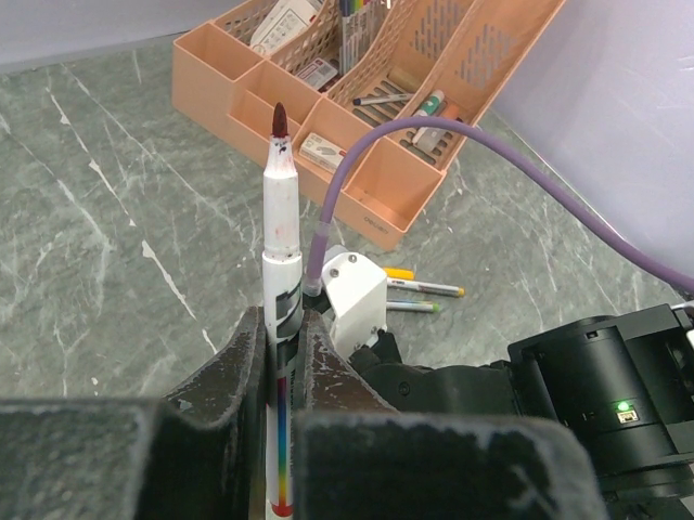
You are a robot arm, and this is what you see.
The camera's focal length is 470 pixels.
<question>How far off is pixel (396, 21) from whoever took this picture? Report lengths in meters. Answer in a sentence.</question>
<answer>I'd estimate 0.622 metres.</answer>
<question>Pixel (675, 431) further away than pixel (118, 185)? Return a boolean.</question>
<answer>False</answer>
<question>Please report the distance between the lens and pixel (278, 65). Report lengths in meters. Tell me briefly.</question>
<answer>Roughly 0.568 metres from the viewpoint.</answer>
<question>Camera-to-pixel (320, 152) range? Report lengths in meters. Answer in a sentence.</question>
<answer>Pixel (320, 152) sits about 0.547 metres away.</answer>
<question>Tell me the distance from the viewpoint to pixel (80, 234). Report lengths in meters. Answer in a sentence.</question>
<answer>Its depth is about 0.438 metres.</answer>
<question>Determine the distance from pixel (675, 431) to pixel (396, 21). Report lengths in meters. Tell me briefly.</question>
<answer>~0.570 metres</answer>
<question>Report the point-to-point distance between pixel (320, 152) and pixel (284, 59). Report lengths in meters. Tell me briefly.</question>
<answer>Approximately 0.134 metres.</answer>
